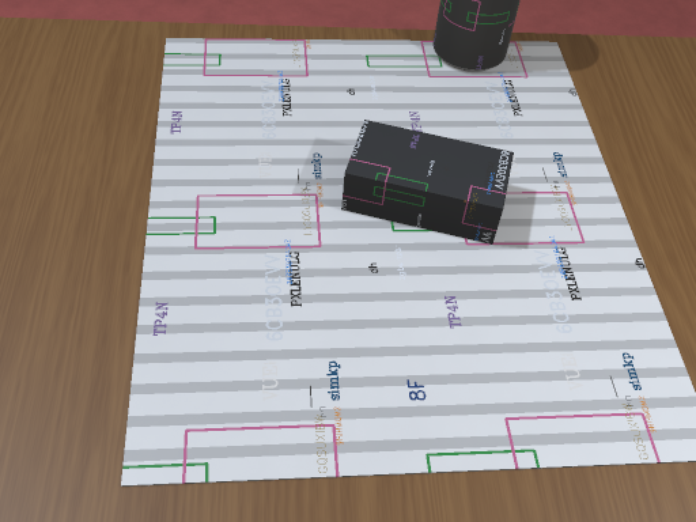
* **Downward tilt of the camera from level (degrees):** 50°
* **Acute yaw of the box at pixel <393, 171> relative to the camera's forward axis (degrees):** 80°
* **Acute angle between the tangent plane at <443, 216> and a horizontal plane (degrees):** 90°
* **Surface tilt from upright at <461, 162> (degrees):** 90°
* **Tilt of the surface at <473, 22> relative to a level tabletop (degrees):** 90°
